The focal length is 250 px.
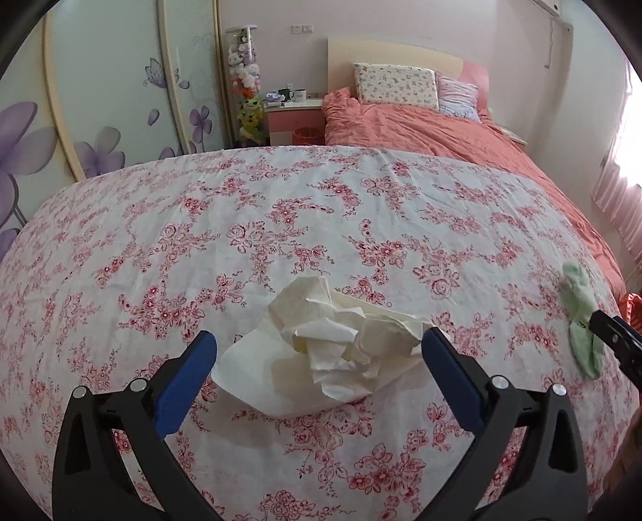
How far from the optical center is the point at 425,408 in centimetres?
11.3

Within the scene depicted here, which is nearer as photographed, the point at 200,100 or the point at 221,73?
the point at 200,100

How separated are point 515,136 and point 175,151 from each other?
9.482 feet

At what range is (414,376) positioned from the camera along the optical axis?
4.98 inches

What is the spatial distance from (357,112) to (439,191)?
4.308 ft

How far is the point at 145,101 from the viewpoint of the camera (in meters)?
0.795

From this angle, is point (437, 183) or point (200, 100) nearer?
point (437, 183)

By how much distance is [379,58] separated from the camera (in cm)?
141.5

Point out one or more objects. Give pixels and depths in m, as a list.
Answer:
- flowered sheet [281,225]: 0.214 m
- crumpled paper [327,353]: 0.105 m

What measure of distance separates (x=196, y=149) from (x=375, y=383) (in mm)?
1743

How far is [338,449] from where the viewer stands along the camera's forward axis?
100mm

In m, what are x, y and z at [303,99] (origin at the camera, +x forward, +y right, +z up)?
(1.633, -0.129, 1.265)

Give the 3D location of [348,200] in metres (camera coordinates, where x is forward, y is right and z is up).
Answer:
(0.240, 0.028, 0.060)

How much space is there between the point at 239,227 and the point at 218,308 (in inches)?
3.25

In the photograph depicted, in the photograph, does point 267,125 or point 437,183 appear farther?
point 267,125

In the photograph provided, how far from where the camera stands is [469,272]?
0.179m

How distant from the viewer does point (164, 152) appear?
3.529ft

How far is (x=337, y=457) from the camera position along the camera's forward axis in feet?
0.319
